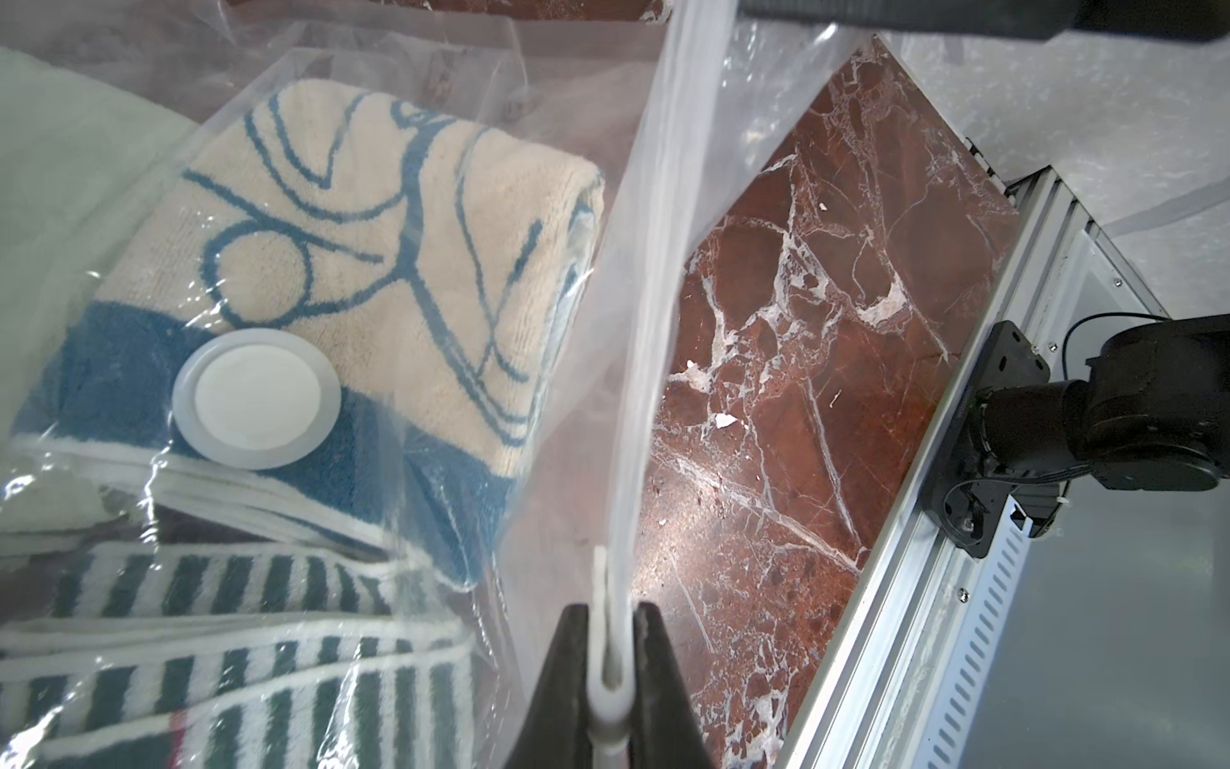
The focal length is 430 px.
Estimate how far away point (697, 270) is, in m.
0.31
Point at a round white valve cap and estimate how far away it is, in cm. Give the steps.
Pixel: (255, 399)
Opposite edges: (257, 328), (257, 470)
Span in the image = 470 − 328 = 142 px
True span ≈ 5.3 cm
Distance from the camera = focal length × true span / span in the image = 430 × 5.3 / 142 = 16.0 cm
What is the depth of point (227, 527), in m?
0.18
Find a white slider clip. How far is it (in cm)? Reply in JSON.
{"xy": [608, 673], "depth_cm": 7.5}
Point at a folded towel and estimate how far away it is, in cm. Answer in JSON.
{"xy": [372, 253], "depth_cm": 19.1}
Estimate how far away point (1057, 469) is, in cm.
32.1
